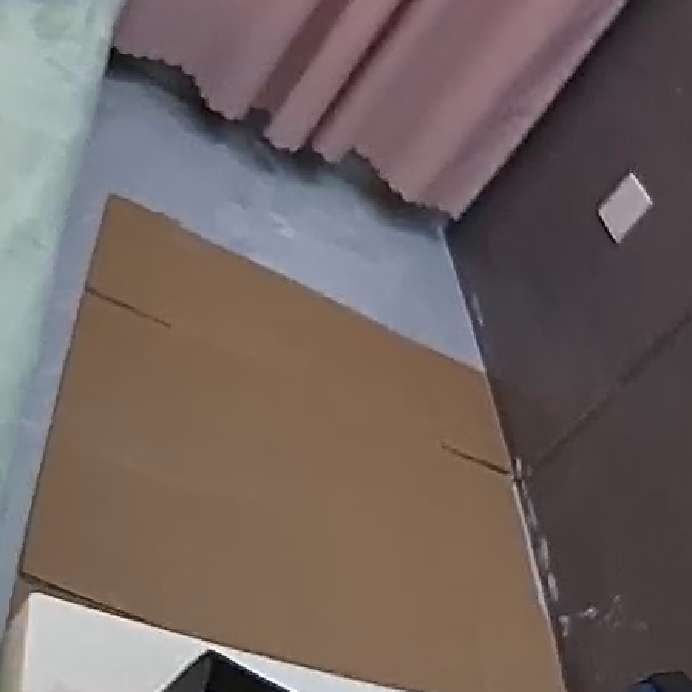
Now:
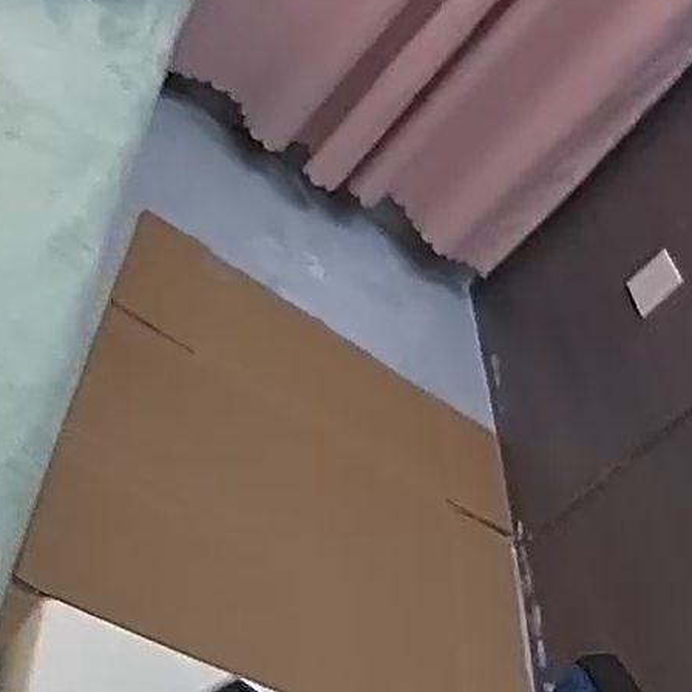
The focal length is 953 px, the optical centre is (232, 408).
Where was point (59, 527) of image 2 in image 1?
[61, 515]
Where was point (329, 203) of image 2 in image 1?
[294, 163]
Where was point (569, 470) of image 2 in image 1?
[561, 402]
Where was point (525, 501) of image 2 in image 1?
[522, 437]
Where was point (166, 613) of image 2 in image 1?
[178, 585]
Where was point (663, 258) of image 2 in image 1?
[631, 181]
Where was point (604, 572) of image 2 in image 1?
[606, 499]
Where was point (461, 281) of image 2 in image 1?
[433, 225]
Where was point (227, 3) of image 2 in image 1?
out of view
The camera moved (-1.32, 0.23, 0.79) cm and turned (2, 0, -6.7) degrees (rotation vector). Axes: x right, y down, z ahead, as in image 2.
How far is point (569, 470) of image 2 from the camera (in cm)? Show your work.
Same point in image 1: (561, 402)
Lens distortion: too large to triangulate
Estimated depth ≈ 131.0 cm
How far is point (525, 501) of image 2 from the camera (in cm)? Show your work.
Same point in image 1: (522, 437)
Lens distortion: too large to triangulate
Estimated depth ≈ 136.4 cm
